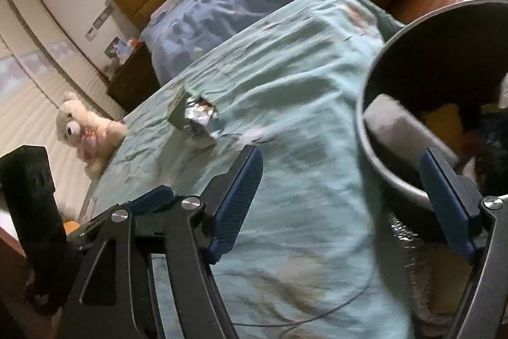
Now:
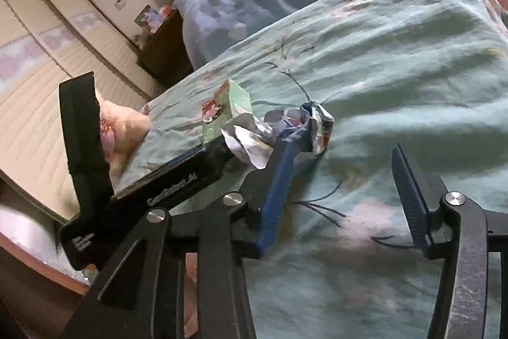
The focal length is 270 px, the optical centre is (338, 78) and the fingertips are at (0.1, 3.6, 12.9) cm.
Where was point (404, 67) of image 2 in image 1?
[283, 57]
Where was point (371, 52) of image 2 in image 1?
[270, 52]
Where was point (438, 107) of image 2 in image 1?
[294, 74]
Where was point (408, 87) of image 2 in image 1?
[282, 66]
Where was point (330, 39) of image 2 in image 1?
[251, 49]
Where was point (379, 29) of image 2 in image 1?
[277, 39]
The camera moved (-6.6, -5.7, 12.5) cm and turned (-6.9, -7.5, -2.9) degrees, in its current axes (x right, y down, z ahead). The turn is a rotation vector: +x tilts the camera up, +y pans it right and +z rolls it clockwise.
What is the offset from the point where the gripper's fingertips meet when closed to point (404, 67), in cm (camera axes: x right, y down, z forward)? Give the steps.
Match in image 1: (283, 57)
Lens distortion: small
With the camera's turn undone = (283, 57) rotated by (6.9, 7.5, 2.9) degrees = (320, 23)
Parallax in x = 320 − 404 = -84 px
Pixels from centre = 320 − 338 = -18 px
Depth = (focal length × move right − pixels from centre × move ahead) ÷ parallax = (270 × (-6.6) − (-18) × 12.5) ÷ (-84) = (-1782 − (-225)) ÷ (-84) = -1557 ÷ (-84) = 18.5 cm
Right of the camera ≈ 4.7 cm
Down from the camera ≈ -0.8 cm
Offset = (right, down, depth) − fingertips = (4.7, -0.8, 18.5) − (0.1, 3.6, 12.9) = (4.6, -4.4, 5.6) cm
Would closing now pinch that exact spot? no
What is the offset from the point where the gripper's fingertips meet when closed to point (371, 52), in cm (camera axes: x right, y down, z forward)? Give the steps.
Match in image 1: (270, 52)
Lens distortion: small
With the camera's turn undone = (270, 52) rotated by (6.9, 7.5, 2.9) degrees = (308, 17)
Parallax in x = 308 − 371 = -63 px
Pixels from centre = 308 − 338 = -30 px
Depth = (focal length × move right − pixels from centre × move ahead) ÷ parallax = (270 × (-6.6) − (-30) × 12.5) ÷ (-63) = (-1782 − (-375)) ÷ (-63) = -1407 ÷ (-63) = 22.3 cm
Right of the camera = (x − centre x) × depth ÷ focal length = (371 − 338) × 22.3 ÷ 270 = 2.7 cm
Down from the camera = (y − centre y) × depth ÷ focal length = (52 − 78) × 22.3 ÷ 270 = -2.1 cm
Offset = (right, down, depth) − fingertips = (2.7, -2.1, 22.3) − (0.1, 3.6, 12.9) = (2.6, -5.7, 9.4) cm
Would closing now pinch that exact spot? no
